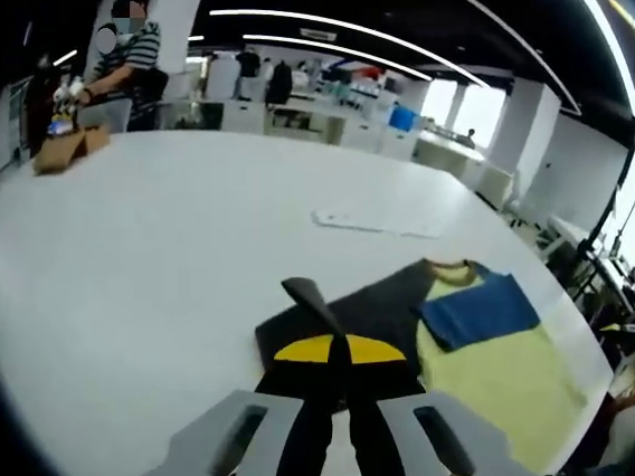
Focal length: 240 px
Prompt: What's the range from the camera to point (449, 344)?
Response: 257 millimetres

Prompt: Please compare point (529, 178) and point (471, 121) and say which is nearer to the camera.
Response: point (529, 178)

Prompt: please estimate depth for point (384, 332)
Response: 264 millimetres

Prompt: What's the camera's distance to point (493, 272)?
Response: 408 millimetres

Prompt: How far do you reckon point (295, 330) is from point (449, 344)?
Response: 203 millimetres

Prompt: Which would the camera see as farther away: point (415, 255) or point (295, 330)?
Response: point (415, 255)

